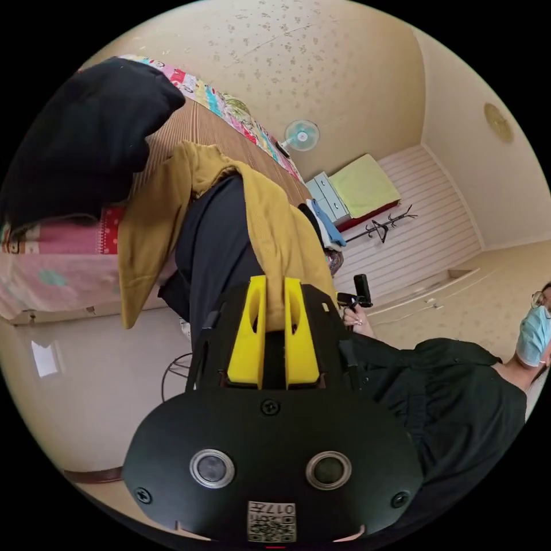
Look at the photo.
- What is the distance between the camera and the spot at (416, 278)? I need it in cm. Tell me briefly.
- The camera sees the spot at (416, 278) at a depth of 259.1 centimeters.
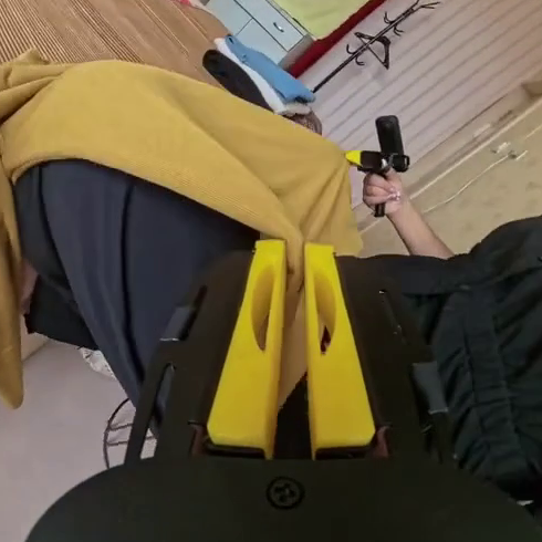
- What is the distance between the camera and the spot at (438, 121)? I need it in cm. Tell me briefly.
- The camera sees the spot at (438, 121) at a depth of 288.3 centimeters.
